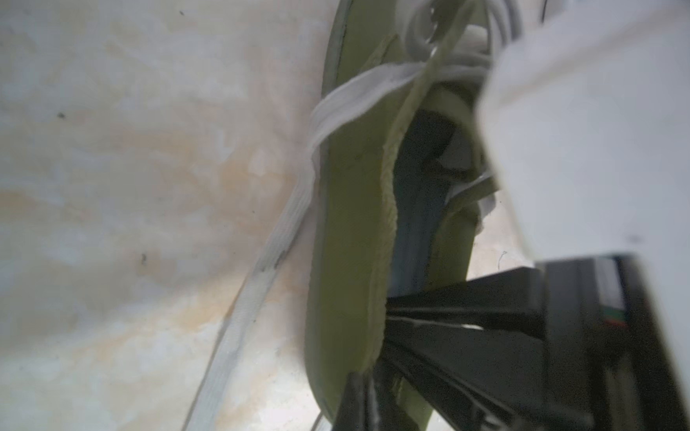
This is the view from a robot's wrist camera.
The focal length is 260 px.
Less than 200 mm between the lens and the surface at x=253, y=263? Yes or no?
Yes.
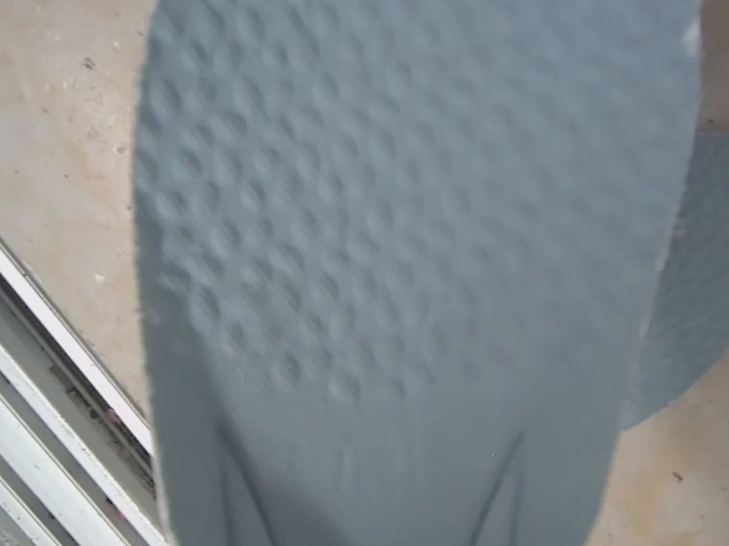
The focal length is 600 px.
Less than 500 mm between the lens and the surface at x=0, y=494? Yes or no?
Yes.
